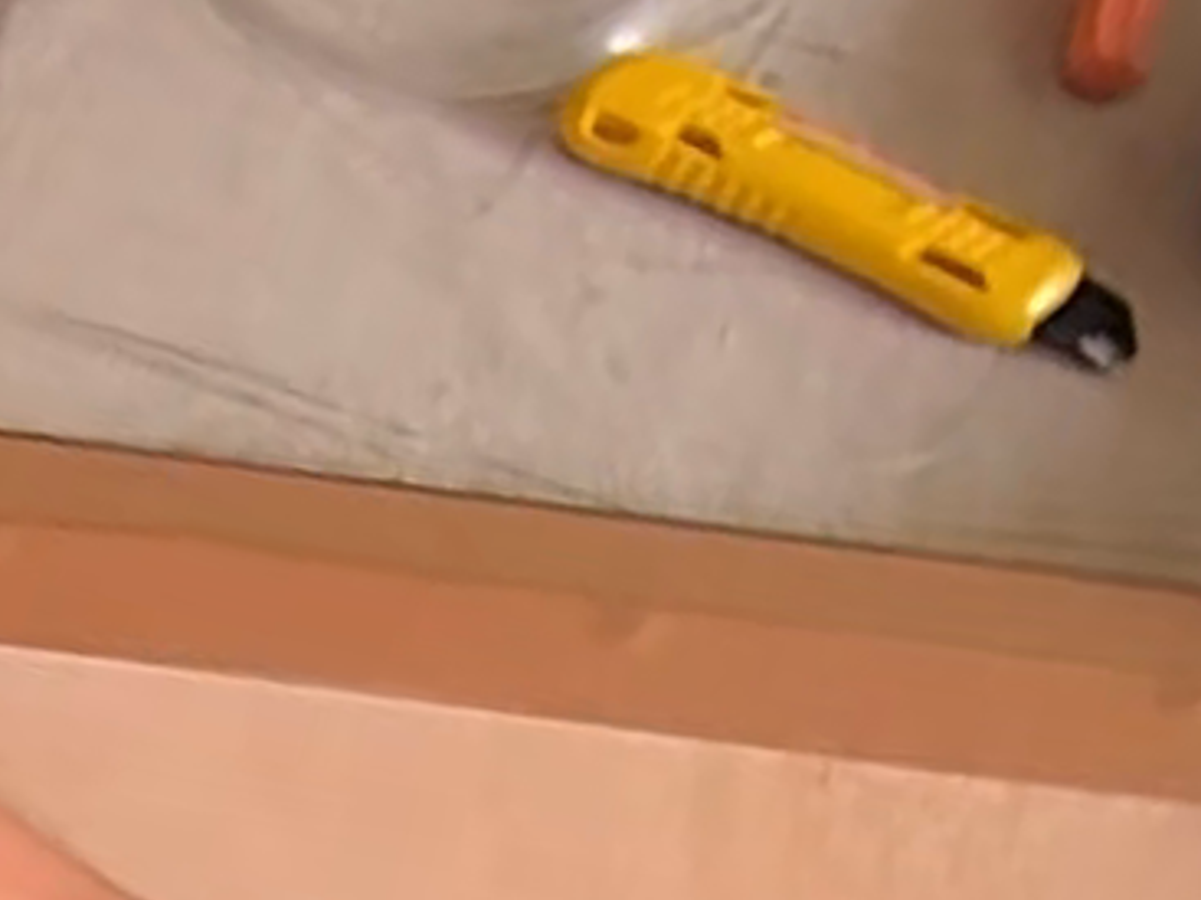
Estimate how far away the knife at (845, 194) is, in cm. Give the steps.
Edges: (577, 84), (1138, 341)
Physical span across the line of sight ≈ 15.0 cm
Span in the image = sqrt((1138 - 577)^2 + (341 - 84)^2) = 617 px
Focal length ≈ 2250 px
Depth = focal length * physical span / span in the image = 2250 * 15.0 / 617 = 54.7 cm
